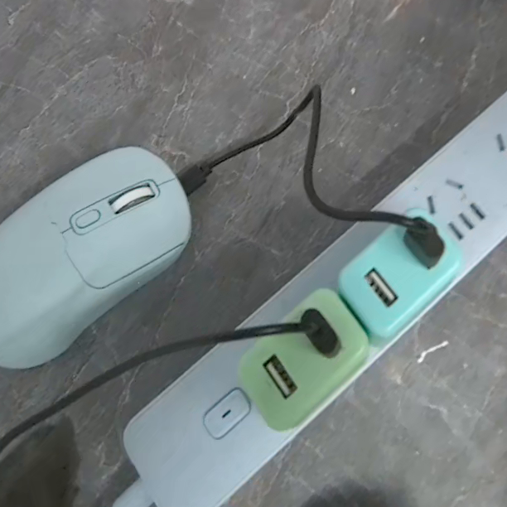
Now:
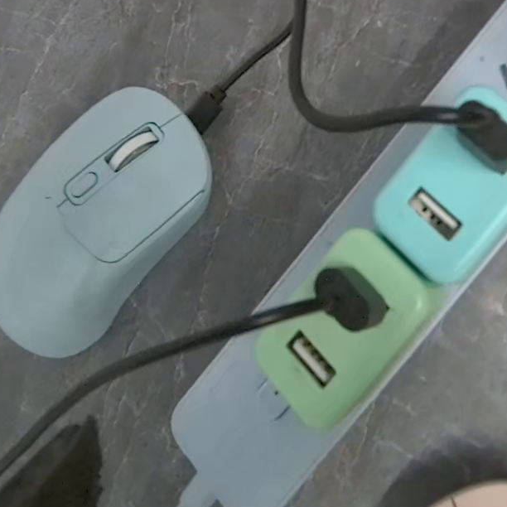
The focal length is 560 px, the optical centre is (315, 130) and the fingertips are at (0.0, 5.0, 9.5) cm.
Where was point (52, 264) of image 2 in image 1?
[43, 280]
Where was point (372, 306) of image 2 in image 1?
[335, 341]
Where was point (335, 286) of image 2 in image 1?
[316, 319]
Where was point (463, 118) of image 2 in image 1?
[415, 224]
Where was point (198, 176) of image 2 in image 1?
[181, 232]
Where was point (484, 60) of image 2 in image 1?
[417, 189]
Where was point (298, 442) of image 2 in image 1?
[238, 456]
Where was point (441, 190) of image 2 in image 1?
[387, 272]
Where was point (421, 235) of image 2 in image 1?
[369, 300]
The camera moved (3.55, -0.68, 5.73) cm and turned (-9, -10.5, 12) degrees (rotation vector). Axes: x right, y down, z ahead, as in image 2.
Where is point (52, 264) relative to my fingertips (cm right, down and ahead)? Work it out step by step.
In image 1: (43, 280)
Lens distortion: small
Without the rotation = (43, 280) rotated by (9, 10.5, -12) degrees = (191, 221)
Parallax in x = 191 − 52 = 139 px
Pixels from centre = 191 − 315 = -124 px
Depth = (focal length × move right − pixels from centre × move ahead) ÷ parallax = (560 × 3.55 − (-124) × 5.73) ÷ 139 = (1988 − (-710.52)) ÷ 139 = 2698.52 ÷ 139 = 19.4 cm
Right of the camera ≈ -9.1 cm
Down from the camera ≈ 4.3 cm
Offset = (right, down, depth) − fingertips = (-9.1, 4.3, 19.4) − (0.0, 5.0, 9.5) = (-9.1, -0.7, 9.9) cm
Between the fingers? no
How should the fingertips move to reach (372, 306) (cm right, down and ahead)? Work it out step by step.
In image 1: (335, 341)
Lens distortion: small
Without the rotation = (335, 341) rotated by (9, 10.5, -12) degrees = (470, 231)
Parallax in x = 470 − 372 = 98 px
Pixels from centre = 470 − 315 = 155 px
Depth = (focal length × move right − pixels from centre × move ahead) ÷ parallax = (560 × 3.55 − 155 × 5.73) ÷ 98 = (1988 − 888.15) ÷ 98 = 1099.85 ÷ 98 = 11.2 cm
Right of the camera ≈ 1.1 cm
Down from the camera ≈ 3.3 cm
Offset = (right, down, depth) − fingertips = (1.1, 3.3, 11.2) − (0.0, 5.0, 9.5) = (1.1, -1.7, 1.7) cm
Between the fingers? no
